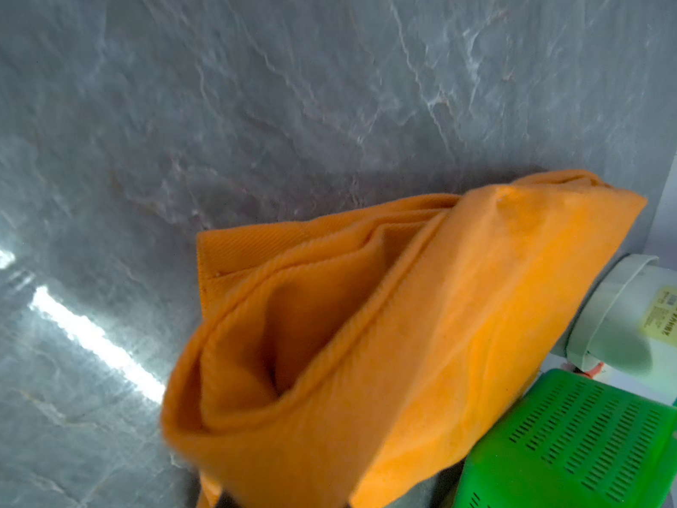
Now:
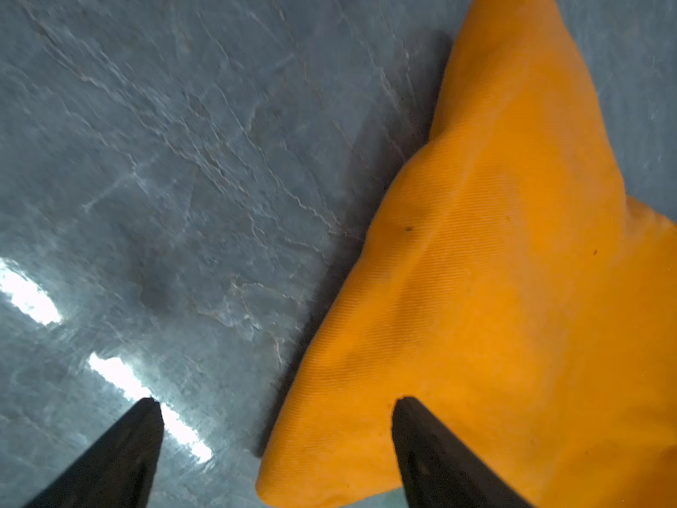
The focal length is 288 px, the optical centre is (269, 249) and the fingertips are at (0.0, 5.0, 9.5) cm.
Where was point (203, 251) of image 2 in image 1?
[130, 108]
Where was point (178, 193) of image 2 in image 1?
[85, 4]
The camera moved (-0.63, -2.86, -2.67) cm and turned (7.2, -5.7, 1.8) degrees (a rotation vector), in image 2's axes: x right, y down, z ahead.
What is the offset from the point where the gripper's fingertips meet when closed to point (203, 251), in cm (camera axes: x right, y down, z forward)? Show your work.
In image 1: (130, 108)
Lens distortion: small
Without the rotation = (130, 108) rotated by (-7.2, 5.7, -1.8) degrees = (166, 159)
Parallax in y = 159 - 251 = -92 px
Pixels from centre = 159 - 249 = -90 px
Depth = (focal length * move down - pixels from centre * move ahead) / parallax = (288 * (-2.86) - (-90) * (-2.67)) / (-92) = (-823.68 - 240.3) / (-92) = -1063.98 / (-92) = 11.6 cm
Right of the camera = (x - centre x) * depth / focal length = (203 - 269) * 11.6 / 288 = -2.7 cm
Down from the camera = (y - centre y) * depth / focal length = (251 - 249) * 11.6 / 288 = 0.1 cm
From the fingertips = (right, down, depth) - fingertips = (-2.7, 0.1, 11.6) - (0.0, 5.0, 9.5) = (-2.7, -4.9, 2.1) cm
Would closing now pinch that exact spot? no
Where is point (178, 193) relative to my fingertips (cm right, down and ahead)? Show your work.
In image 1: (85, 4)
Lens distortion: small
Without the rotation = (85, 4) rotated by (-7.2, 5.7, -1.8) degrees = (131, 76)
Parallax in y = 76 - 193 = -117 px
Pixels from centre = 76 - 249 = -173 px
Depth = (focal length * move down - pixels from centre * move ahead) / parallax = (288 * (-2.86) - (-173) * (-2.67)) / (-117) = (-823.68 - 461.91) / (-117) = -1285.59 / (-117) = 11.0 cm
Right of the camera = (x - centre x) * depth / focal length = (178 - 269) * 11.0 / 288 = -3.5 cm
Down from the camera = (y - centre y) * depth / focal length = (193 - 249) * 11.0 / 288 = -2.1 cm
From the fingertips = (right, down, depth) - fingertips = (-3.5, -2.1, 11.0) - (0.0, 5.0, 9.5) = (-3.5, -7.1, 1.5) cm
Would closing now pinch that exact spot? no
